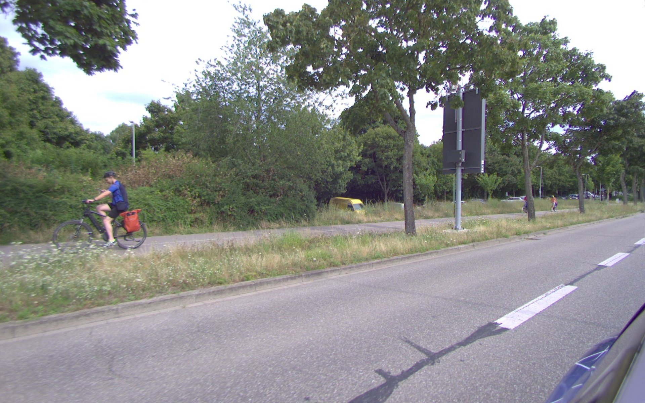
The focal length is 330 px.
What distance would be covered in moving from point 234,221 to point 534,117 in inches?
724

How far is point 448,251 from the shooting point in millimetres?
9615

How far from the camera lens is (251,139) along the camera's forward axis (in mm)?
16757

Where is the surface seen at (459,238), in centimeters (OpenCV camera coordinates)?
(451, 125, 1066)

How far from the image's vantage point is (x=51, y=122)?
23.2 meters

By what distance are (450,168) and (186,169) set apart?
425 inches

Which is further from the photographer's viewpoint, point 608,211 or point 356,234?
point 608,211

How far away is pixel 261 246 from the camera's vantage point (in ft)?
23.2

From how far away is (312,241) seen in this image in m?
9.03

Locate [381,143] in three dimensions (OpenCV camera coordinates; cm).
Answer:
(759, -618, 3970)

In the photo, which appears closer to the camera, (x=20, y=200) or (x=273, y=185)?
(x=20, y=200)

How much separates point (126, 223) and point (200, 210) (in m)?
4.09

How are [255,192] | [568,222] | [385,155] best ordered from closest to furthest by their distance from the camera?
[255,192] → [568,222] → [385,155]

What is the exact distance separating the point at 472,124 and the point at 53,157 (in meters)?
16.1

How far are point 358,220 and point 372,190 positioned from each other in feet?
103

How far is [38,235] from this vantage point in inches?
352

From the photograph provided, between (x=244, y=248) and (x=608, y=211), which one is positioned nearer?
(x=244, y=248)

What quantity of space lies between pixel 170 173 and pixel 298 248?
24.7ft

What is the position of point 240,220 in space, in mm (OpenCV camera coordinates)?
(-3011, 842, 12955)

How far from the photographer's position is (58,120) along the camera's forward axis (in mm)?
27106

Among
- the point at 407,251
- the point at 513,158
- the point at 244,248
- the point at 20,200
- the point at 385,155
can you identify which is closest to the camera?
the point at 244,248

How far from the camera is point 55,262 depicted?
5.58 meters

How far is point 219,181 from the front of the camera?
13.1 metres
